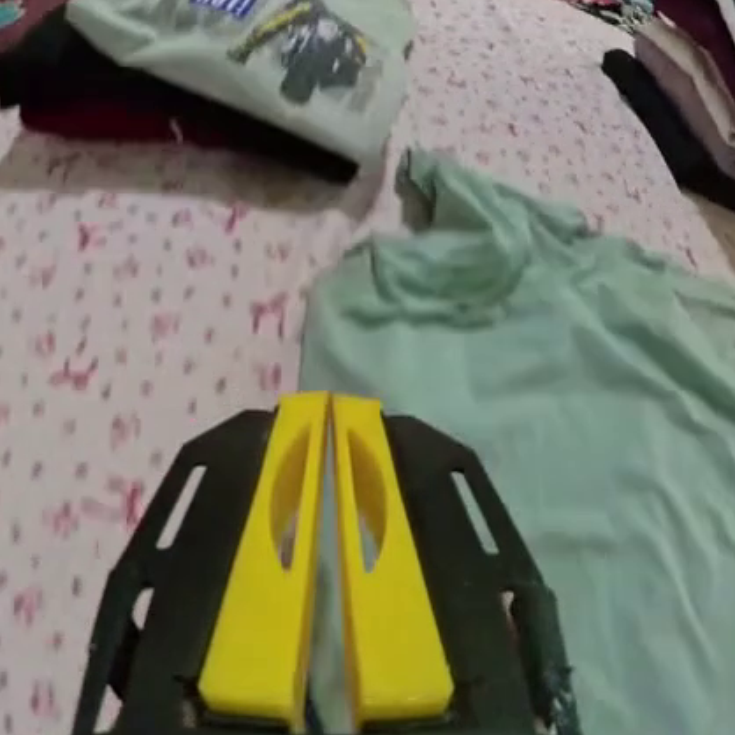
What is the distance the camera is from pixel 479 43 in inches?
22.46

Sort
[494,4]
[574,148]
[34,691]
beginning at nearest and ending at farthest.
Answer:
[34,691] → [574,148] → [494,4]

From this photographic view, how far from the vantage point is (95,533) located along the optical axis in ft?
0.710

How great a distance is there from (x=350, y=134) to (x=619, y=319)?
24.7 centimetres

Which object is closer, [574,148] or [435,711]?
[435,711]

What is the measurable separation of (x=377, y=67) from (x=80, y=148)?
0.801 ft

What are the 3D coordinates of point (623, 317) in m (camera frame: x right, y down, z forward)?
(0.206, -0.042, 0.371)

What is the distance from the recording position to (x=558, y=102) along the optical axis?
1.742ft

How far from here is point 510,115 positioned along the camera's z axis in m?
0.486

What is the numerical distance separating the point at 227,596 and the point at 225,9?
36.6cm

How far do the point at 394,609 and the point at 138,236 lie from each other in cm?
31.5

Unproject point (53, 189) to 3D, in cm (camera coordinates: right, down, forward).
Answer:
(-23.5, -14.0, 31.7)

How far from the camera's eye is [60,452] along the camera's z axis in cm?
23.1

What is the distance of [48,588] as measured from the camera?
197 millimetres

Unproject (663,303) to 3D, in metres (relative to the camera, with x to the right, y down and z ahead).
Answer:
(0.262, -0.059, 0.395)

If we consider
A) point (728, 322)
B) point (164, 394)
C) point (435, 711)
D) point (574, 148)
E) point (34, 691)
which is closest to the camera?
point (435, 711)

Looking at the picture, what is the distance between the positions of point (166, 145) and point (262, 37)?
0.120 metres

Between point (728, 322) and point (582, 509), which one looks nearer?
point (582, 509)

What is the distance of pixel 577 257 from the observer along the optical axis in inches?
15.43

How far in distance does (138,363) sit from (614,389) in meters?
0.318

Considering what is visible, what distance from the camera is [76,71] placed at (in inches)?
10.80

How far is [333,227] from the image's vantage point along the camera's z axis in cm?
34.7

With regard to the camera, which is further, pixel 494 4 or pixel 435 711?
pixel 494 4
